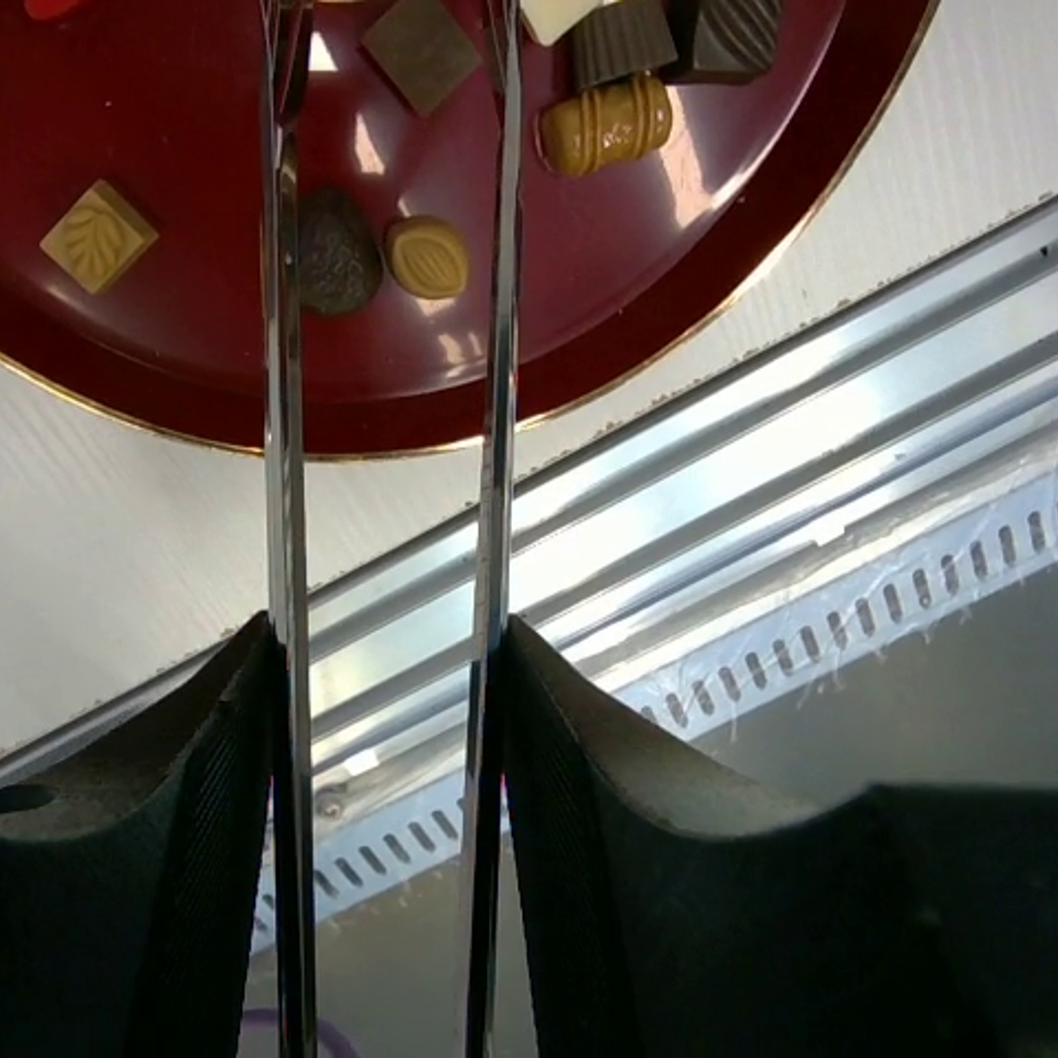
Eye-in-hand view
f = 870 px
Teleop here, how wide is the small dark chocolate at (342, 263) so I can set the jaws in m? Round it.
The estimated width of the small dark chocolate at (342, 263) is 0.02 m.
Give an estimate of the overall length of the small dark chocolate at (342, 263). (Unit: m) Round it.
The length of the small dark chocolate at (342, 263) is about 0.03 m.
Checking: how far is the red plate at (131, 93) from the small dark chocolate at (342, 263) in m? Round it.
The distance from the red plate at (131, 93) to the small dark chocolate at (342, 263) is 0.07 m.
